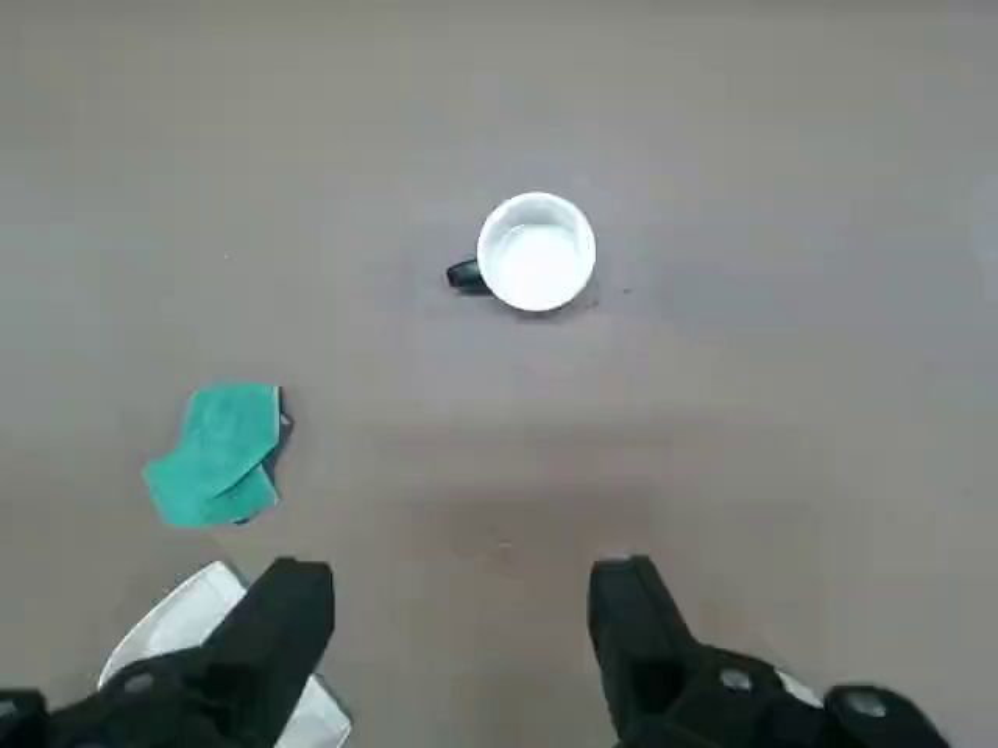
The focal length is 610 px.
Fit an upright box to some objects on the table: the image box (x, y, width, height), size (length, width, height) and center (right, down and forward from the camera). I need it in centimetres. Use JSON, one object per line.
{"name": "green cloth", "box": [143, 383, 138, 144], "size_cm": [13.9, 10.8, 4.6], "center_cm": [-26.6, 7.5, 57.3]}
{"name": "white mug", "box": [446, 192, 150, 120], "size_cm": [11.4, 9.5, 7.1], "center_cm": [2.3, -10.8, 54.0]}

